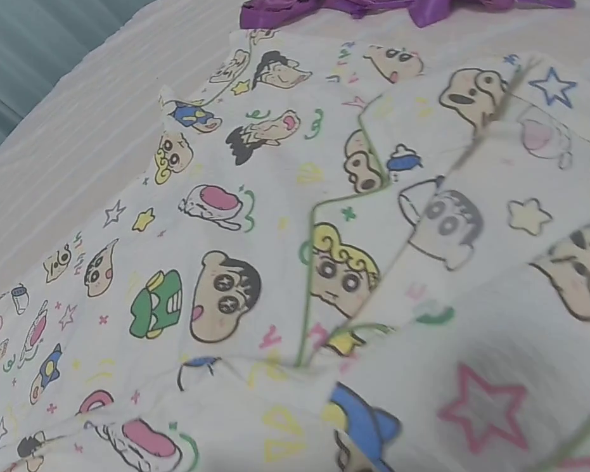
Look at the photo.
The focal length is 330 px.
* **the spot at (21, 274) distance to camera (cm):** 30.4
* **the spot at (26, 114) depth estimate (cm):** 113.5
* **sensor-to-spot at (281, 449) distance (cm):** 11.5
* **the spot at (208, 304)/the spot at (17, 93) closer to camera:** spot at (208, 304)
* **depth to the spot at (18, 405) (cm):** 18.5
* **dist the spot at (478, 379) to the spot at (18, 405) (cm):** 31.7
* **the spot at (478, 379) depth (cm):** 8.6
